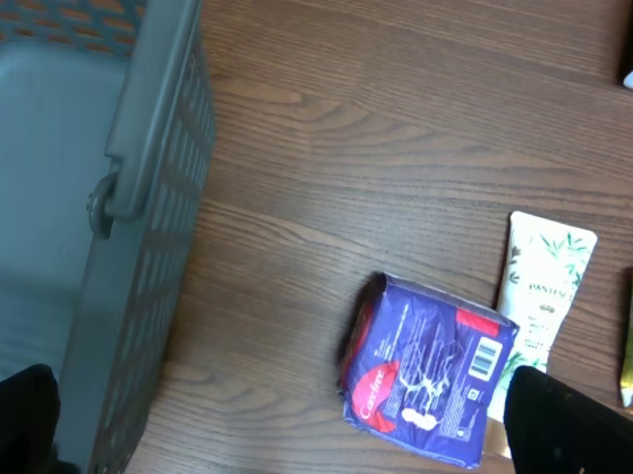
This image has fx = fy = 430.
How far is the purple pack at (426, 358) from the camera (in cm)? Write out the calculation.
Actual size ≈ 13.0 cm
Edges: (401, 446), (445, 294)
Size in pixels = √((445 − 401)² + (446 − 294)²) = 158 px
Distance = focal length × actual size / size in pixels = 430 × 13.0 / 158 = 35.4 cm
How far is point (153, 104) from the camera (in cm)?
13.4
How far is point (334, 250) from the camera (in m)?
0.411
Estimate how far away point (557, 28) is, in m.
0.408
